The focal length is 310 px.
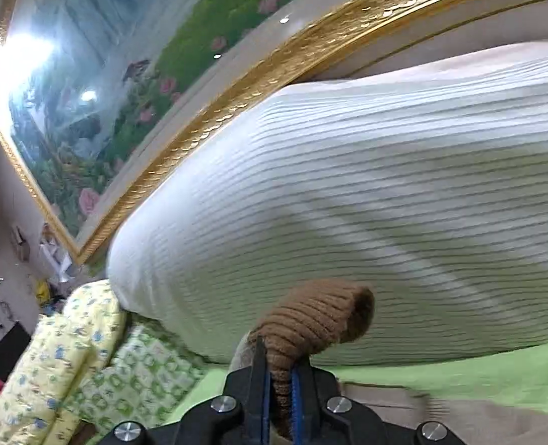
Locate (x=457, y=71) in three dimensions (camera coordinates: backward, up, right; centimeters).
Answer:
(-26.3, 17.1, 19.2)

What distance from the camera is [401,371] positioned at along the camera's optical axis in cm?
37.0

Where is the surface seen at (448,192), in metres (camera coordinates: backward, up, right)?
(-0.252, 0.032, 0.158)

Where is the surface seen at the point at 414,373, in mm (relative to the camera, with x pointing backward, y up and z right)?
(-355, -200, 192)

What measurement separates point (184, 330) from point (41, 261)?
2060 millimetres

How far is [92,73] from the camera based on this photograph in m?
0.65

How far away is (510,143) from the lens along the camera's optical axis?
0.687ft

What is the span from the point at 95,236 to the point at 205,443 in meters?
1.23

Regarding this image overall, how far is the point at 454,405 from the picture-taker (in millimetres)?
289

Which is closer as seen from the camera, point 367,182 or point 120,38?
point 367,182

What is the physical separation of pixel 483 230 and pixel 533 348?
0.19 m

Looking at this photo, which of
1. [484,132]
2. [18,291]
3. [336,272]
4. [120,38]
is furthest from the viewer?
[18,291]

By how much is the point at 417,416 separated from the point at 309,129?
36.4 centimetres

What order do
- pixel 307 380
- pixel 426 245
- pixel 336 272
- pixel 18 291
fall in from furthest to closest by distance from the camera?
pixel 18 291, pixel 336 272, pixel 426 245, pixel 307 380

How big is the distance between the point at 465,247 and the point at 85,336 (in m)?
0.80

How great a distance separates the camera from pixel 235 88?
49.8cm

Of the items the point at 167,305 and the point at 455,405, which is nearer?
the point at 455,405

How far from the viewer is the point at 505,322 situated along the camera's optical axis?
275mm

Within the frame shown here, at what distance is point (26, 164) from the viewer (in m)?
1.14

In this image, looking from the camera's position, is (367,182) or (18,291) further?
(18,291)

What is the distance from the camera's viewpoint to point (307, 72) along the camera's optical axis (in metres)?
0.41

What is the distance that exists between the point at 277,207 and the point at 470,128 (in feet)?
0.70

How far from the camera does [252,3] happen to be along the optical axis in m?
0.41
